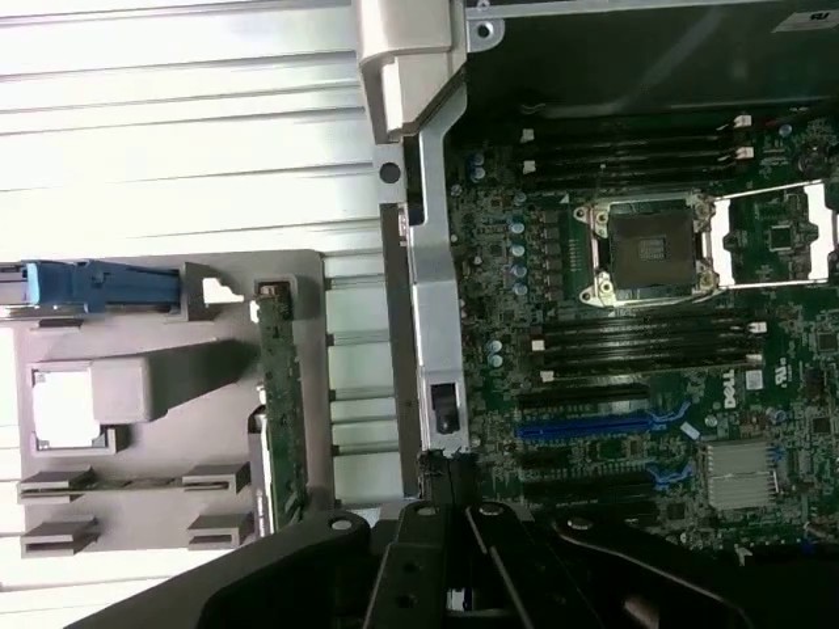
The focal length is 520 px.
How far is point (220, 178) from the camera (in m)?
0.365
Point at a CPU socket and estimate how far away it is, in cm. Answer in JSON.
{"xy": [648, 245], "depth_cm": 34.9}
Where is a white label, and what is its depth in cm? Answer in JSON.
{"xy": [808, 22], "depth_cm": 24.2}
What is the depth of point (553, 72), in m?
0.280
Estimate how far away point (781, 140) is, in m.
0.349
